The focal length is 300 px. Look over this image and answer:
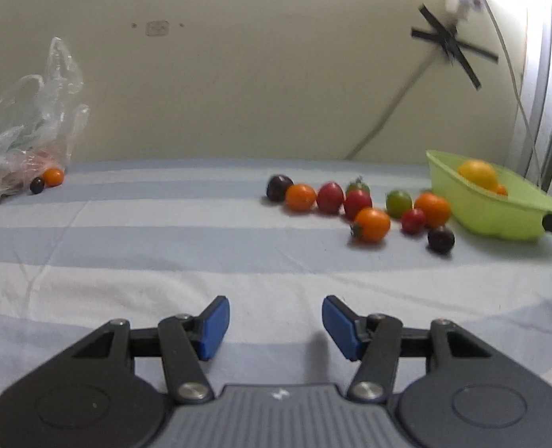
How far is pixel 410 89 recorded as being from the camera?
0.46 meters

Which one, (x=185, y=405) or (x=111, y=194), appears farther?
(x=111, y=194)

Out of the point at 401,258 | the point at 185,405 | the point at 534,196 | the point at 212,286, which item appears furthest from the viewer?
the point at 534,196

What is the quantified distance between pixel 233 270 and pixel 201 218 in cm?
8.3

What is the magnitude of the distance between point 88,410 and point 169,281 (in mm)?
157

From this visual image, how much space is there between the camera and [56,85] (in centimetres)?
32.5

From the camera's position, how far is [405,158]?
52.7 centimetres

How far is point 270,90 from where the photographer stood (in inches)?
17.22

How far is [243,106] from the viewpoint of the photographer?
44.4 cm

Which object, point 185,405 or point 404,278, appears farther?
point 404,278

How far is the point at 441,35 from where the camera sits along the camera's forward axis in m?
0.40

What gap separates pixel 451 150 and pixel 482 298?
0.45 m

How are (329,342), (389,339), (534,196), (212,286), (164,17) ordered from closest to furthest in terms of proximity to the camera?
(389,339) → (329,342) → (212,286) → (534,196) → (164,17)

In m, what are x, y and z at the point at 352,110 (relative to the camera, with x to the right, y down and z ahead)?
(0.130, -0.193, 0.469)

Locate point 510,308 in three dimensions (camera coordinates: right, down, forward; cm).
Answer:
(18.9, 6.7, 17.8)

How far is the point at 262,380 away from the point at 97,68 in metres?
0.49

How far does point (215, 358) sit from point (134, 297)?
0.07m

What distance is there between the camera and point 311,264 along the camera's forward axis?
223mm

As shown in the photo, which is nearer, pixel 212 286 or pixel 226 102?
pixel 212 286

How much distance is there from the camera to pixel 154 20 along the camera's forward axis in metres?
0.35

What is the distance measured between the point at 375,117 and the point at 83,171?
1.627ft

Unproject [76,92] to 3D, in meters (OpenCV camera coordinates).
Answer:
(-0.319, -0.212, 0.364)

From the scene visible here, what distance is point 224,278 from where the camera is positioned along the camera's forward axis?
0.20 m
